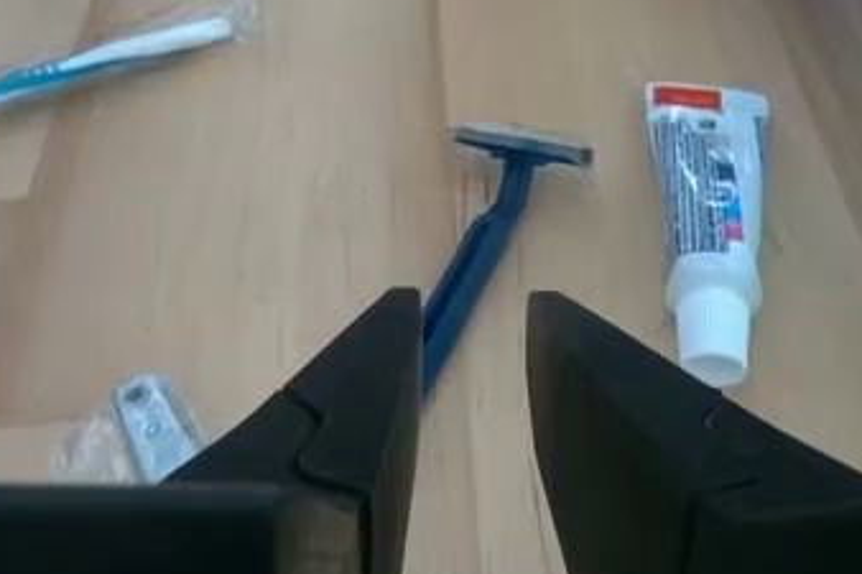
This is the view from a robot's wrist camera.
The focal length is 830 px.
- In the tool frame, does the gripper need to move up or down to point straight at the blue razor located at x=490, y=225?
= down
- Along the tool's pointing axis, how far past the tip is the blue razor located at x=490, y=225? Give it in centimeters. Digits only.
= 12.3
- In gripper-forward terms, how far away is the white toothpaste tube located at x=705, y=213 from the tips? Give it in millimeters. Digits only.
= 104
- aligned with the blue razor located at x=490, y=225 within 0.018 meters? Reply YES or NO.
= NO.
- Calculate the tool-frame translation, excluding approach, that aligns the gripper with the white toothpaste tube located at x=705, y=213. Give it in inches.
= right by 2.6 and down by 1.1
